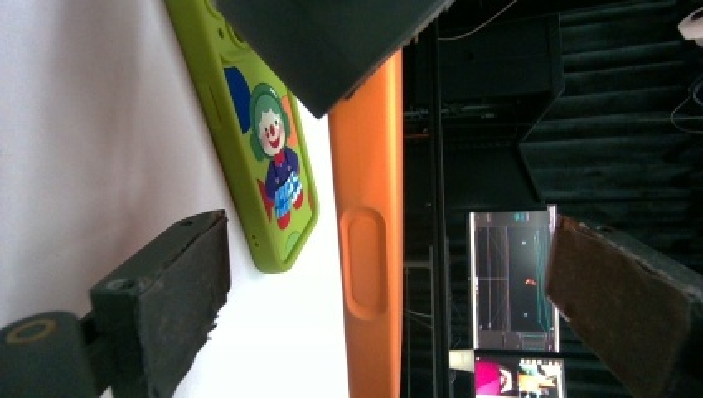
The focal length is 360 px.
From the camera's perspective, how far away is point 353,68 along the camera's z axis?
5.0 cm

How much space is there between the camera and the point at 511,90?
1.394 m

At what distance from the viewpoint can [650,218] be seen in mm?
2026

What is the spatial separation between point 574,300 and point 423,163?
1.748 m

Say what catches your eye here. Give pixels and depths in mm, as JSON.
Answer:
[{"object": "orange phone case", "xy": [373, 249], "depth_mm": 67}]

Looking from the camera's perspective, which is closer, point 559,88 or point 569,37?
point 559,88

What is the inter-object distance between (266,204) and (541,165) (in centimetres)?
224.9

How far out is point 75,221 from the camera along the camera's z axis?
10.1 centimetres

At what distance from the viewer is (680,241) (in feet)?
6.594

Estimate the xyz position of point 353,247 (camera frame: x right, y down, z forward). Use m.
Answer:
(0.000, 0.009, 0.068)

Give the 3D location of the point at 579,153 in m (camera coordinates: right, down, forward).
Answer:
(1.317, -0.264, 2.069)

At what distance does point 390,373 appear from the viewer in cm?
7.8

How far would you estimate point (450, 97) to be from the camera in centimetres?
149.5

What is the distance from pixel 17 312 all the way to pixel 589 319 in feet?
0.437

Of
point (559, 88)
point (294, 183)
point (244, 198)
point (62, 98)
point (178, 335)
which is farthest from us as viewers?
point (559, 88)

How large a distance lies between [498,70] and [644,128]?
1.223 meters

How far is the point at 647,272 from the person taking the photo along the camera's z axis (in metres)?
0.064

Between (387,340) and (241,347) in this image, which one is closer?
(387,340)
